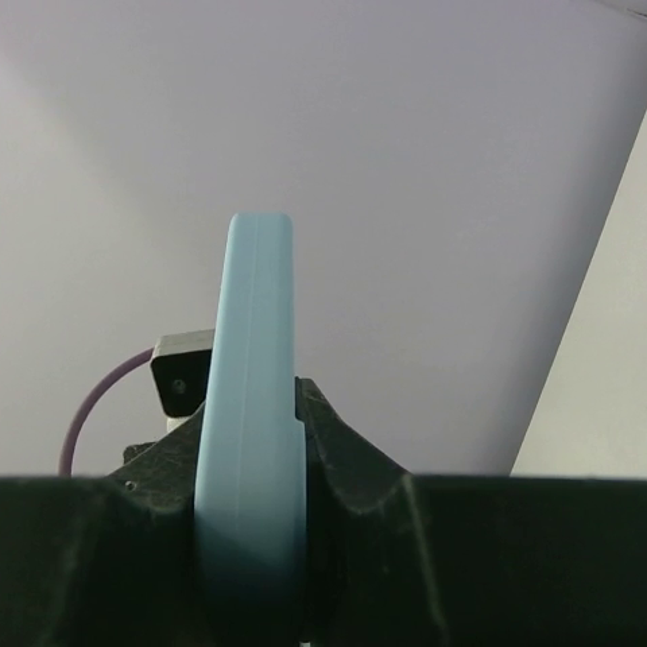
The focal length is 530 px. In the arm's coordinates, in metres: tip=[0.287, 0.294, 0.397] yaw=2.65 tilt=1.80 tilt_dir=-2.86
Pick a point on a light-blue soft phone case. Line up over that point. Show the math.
Light-blue soft phone case: pixel (252, 405)
Spot straight below the gripper: right of the picture
Gap right in the picture ≈ 0.008 m, after correcting for the viewing angle (in raw pixels, the point is left of the landing spot)
Gap up in the picture ≈ -0.065 m
Picture right, in the arm's axes = (cos(yaw), sin(yaw)) = (cos(2.65), sin(2.65)) = (-0.882, 0.472)
Picture up, in the arm's axes = (-sin(yaw), cos(yaw)) = (-0.472, -0.882)
Move = gap right × picture right + gap up × picture up = 0.008 × (-0.882, 0.472) + (-0.065) × (-0.472, -0.882) = (0.024, 0.061) m
New position = tip + move = (0.287, 0.294) + (0.024, 0.061) = (0.311, 0.355) m
Distance to move = √(0.024² + 0.061²) = 0.066 m
Lined up before moving (within 0.02 m)? 0.066 ≥ 0.02, so no
